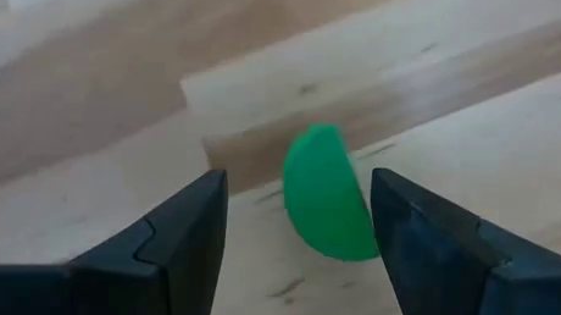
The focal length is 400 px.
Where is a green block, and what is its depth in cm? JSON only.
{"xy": [328, 195], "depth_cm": 11.0}
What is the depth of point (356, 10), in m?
0.143
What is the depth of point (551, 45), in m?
0.143
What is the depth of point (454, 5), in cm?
14.3
